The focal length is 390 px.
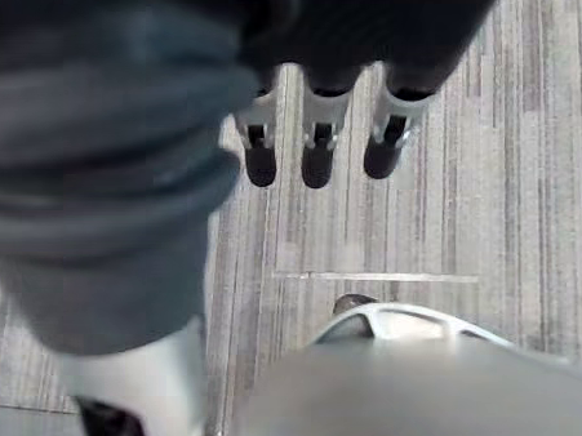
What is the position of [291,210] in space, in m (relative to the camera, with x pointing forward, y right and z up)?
(0.677, 0.000, 0.011)

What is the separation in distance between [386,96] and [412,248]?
0.500 m

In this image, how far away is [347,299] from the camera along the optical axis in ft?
1.957

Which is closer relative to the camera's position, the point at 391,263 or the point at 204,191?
the point at 204,191

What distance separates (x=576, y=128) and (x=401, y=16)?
0.644 meters

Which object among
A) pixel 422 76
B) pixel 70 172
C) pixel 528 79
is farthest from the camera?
pixel 528 79

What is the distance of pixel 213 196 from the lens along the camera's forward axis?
0.063 meters

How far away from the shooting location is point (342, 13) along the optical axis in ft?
0.218

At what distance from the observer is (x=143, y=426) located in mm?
67

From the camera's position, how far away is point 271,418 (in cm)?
10.6

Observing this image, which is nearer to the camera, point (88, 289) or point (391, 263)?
point (88, 289)

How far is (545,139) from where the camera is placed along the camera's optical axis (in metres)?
0.575

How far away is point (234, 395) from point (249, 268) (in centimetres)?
20.9

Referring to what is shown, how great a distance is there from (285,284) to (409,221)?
22.4 centimetres

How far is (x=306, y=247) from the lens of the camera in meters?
0.648

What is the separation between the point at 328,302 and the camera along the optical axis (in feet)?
1.992

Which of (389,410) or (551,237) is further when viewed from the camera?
(551,237)

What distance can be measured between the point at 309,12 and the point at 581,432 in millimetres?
124

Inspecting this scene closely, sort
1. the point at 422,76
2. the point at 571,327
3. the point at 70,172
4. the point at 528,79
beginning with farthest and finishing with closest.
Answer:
1. the point at 528,79
2. the point at 571,327
3. the point at 422,76
4. the point at 70,172

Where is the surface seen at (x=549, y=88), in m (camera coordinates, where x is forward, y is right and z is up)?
(0.594, 0.392, 0.196)

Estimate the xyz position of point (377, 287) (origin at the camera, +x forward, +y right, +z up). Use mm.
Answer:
(590, 134, -107)

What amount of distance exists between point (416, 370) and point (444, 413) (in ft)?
0.110

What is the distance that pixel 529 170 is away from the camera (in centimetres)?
56.9
